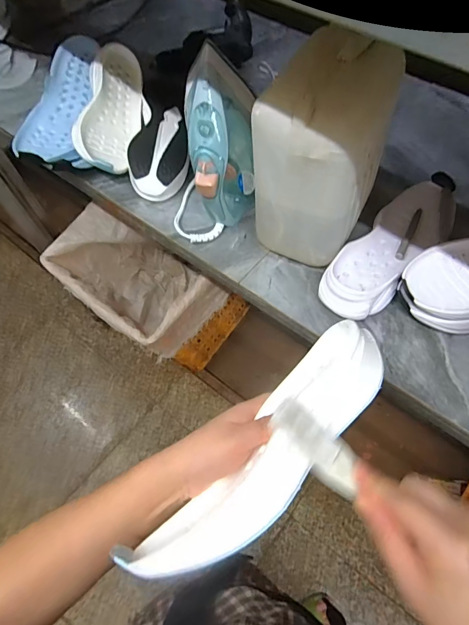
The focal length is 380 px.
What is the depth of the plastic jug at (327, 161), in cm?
49.1
